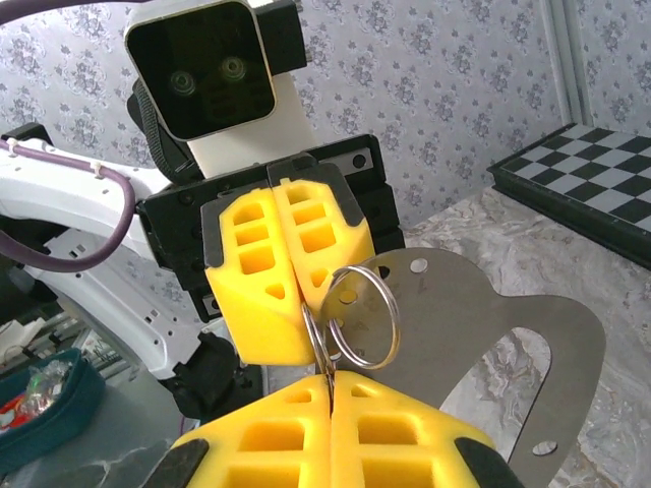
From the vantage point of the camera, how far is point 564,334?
134 mm

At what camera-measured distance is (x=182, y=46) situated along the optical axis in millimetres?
128

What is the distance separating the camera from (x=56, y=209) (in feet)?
1.072

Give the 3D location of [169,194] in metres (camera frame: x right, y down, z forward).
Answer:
(-0.062, -0.020, 0.157)

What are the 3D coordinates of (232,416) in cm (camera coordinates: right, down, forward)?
(-1.7, 3.2, 7.3)

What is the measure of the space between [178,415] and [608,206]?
0.695 meters

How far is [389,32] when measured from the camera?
26.60 inches

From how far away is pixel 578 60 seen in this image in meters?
0.724

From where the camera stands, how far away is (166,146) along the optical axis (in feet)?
0.763

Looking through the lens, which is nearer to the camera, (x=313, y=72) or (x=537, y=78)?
(x=313, y=72)

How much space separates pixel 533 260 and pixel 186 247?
523 mm

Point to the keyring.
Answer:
(364, 315)

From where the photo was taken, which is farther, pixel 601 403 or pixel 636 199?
pixel 636 199

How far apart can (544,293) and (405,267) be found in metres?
0.461

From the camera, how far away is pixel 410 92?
0.723m

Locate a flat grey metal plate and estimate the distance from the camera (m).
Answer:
[488, 324], 0.128 m

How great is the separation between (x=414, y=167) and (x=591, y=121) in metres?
0.359

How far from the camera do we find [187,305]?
0.810 m

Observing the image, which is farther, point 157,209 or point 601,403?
point 601,403
